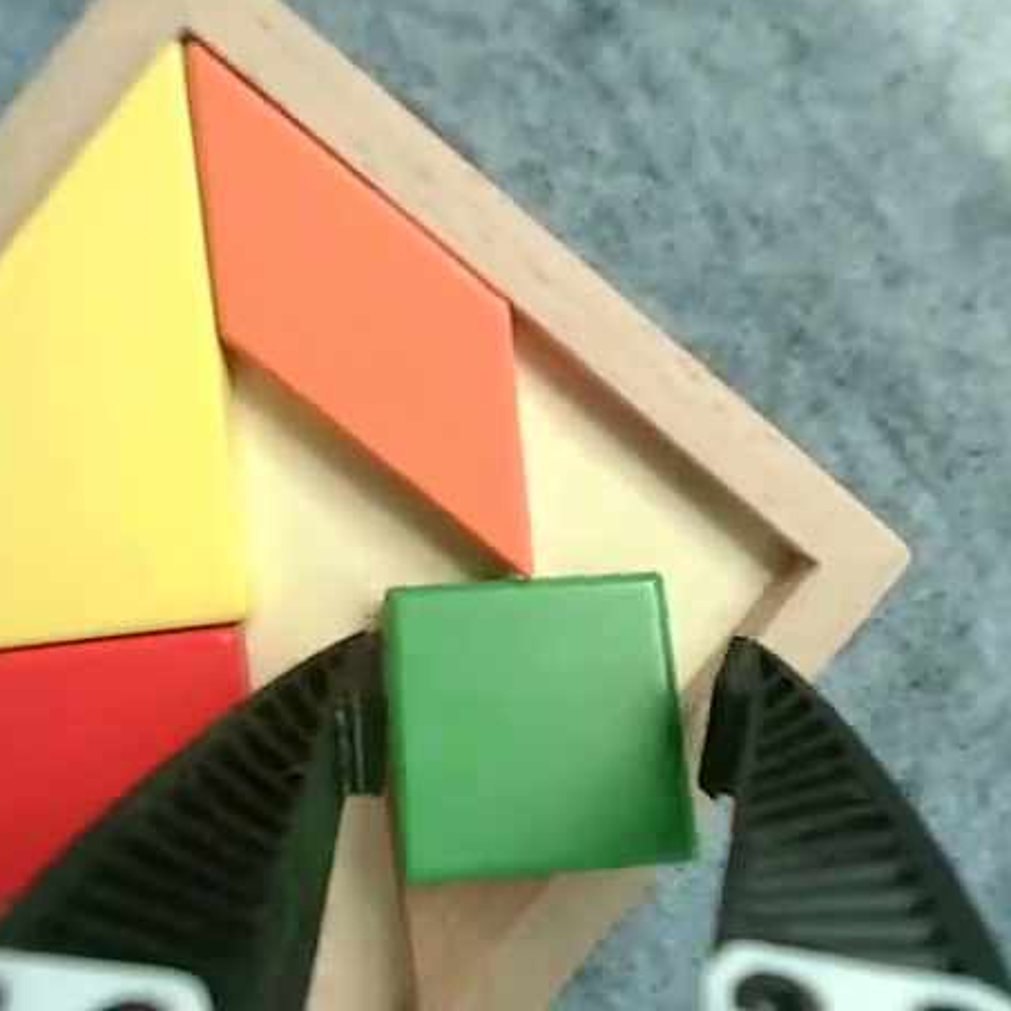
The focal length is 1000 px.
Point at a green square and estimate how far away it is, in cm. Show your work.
Location: (532, 721)
Edges: (389, 740), (680, 711)
Span in pixels = sqrt((680 - 389)^2 + (740 - 711)^2) = 292 px
Real span ≈ 3.5 cm
Distance from the camera = focal length * real span / span in pixels = 1000 * 3.5 / 292 = 12.0 cm
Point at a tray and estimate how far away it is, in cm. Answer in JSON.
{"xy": [710, 443], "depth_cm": 12.8}
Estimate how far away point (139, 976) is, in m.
0.074
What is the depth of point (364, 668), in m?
0.120
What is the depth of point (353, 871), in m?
0.137
